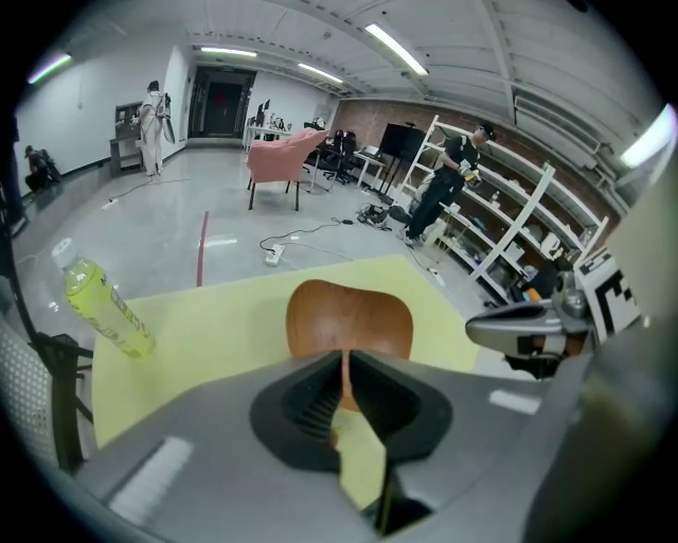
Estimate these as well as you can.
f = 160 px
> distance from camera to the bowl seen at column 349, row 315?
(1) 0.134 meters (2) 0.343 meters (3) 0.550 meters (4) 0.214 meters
2
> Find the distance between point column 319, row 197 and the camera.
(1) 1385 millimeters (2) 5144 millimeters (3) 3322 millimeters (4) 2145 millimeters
4
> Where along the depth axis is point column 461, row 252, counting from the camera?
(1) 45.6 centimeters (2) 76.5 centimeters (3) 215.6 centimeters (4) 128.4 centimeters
3
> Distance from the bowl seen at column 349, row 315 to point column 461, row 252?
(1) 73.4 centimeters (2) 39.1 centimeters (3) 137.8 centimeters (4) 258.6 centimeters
4
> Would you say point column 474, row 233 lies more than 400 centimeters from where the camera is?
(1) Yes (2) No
2
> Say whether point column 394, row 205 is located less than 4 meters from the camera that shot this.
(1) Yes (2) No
1
